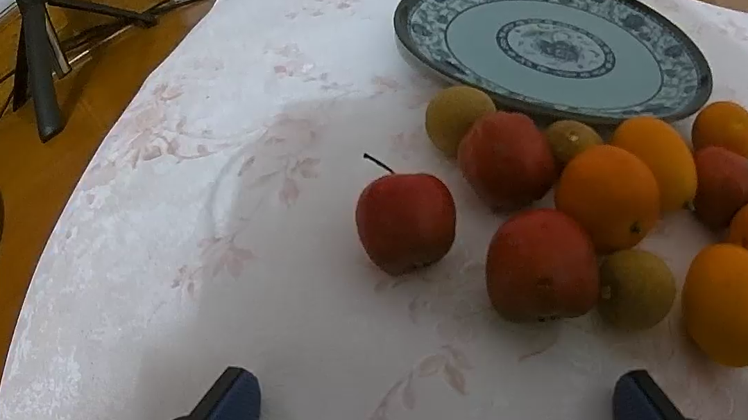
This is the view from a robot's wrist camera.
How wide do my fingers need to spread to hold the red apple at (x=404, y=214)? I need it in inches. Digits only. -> 1
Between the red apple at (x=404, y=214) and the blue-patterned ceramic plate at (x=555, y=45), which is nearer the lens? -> red apple
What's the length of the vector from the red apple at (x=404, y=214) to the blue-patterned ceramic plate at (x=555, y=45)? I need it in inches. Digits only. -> 6
